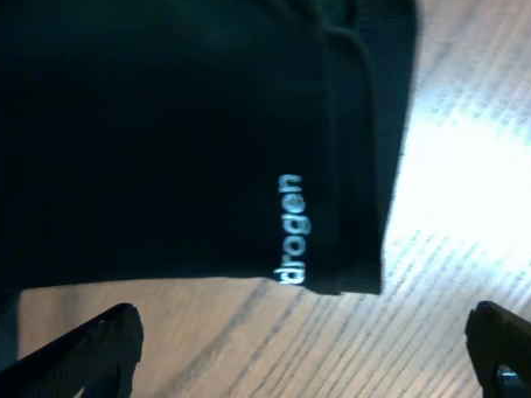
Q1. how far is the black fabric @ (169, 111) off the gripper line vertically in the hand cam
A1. Nudge it 4.2 centimeters up.

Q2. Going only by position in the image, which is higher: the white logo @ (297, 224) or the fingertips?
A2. In the image, the white logo @ (297, 224) appears higher than the fingertips.

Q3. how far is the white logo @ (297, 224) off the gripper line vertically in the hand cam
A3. Nudge it 0.8 centimeters up.

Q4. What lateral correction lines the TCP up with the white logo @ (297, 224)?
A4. About 0.2 centimeters to the left, I think.

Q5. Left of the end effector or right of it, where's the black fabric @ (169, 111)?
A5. From what I can see, left.

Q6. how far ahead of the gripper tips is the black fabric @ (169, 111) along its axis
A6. The black fabric @ (169, 111): 4.5 centimeters.

